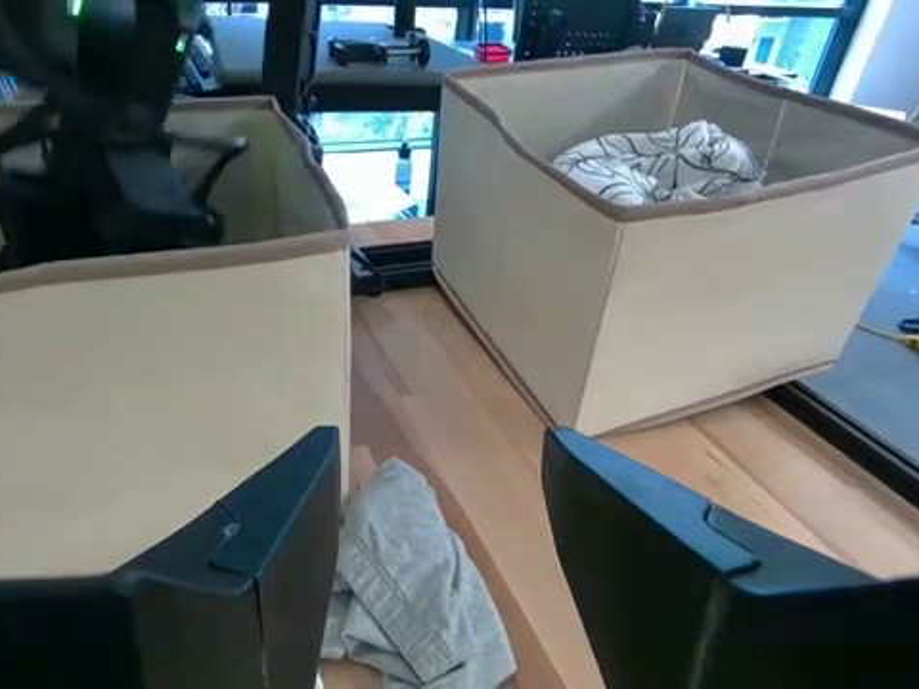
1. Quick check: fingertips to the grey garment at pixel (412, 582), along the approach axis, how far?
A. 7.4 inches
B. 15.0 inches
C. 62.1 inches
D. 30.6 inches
A
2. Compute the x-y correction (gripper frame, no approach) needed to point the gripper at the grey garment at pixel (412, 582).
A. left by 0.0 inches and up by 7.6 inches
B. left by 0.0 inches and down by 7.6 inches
B
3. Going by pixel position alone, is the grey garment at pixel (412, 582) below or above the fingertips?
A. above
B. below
B
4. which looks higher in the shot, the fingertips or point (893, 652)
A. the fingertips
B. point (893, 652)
A
